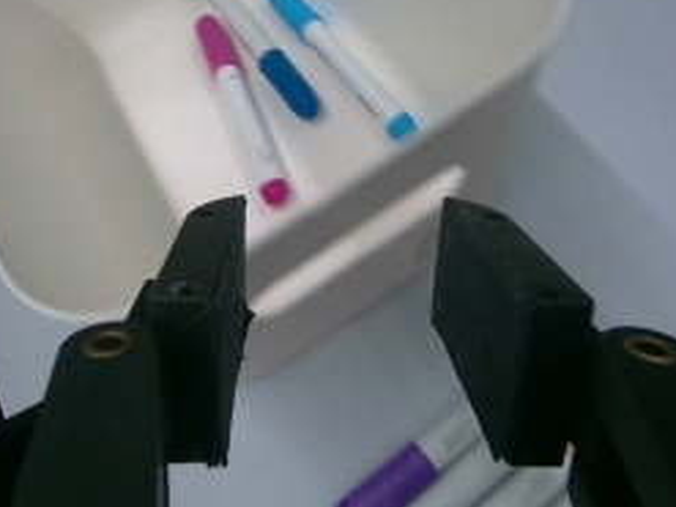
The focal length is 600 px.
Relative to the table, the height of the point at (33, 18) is 4.5 cm.
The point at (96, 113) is 1.6 cm above the table.
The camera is 28.1 cm above the table.
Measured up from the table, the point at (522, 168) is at 0.0 cm.
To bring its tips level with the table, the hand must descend 17.6 cm.
